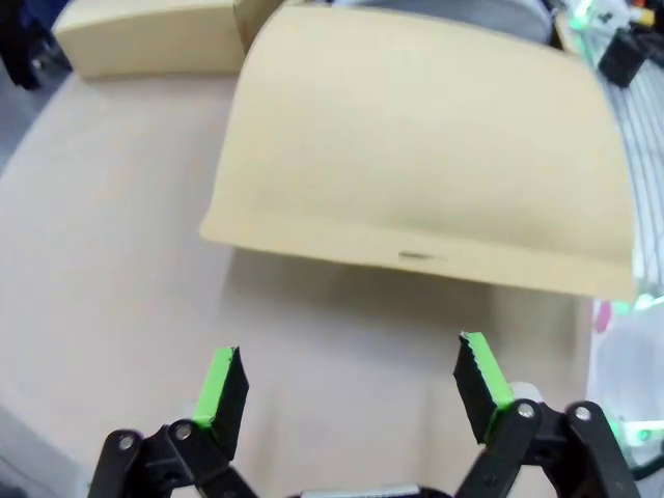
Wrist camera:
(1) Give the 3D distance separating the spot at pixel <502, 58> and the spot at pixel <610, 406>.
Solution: About 0.358 meters.
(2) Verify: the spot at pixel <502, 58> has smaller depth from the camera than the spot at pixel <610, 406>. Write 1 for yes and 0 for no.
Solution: 1
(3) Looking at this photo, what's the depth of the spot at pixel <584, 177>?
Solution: About 0.178 meters.
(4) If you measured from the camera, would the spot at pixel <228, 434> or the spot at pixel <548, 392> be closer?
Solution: The spot at pixel <228, 434>.
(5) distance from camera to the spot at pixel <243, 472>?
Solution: About 0.205 meters.
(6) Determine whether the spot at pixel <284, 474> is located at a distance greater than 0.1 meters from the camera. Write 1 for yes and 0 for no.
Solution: 1
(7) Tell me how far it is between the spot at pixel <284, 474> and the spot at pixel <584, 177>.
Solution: About 0.251 meters.
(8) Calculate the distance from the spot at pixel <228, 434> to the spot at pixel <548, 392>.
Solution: About 0.215 meters.
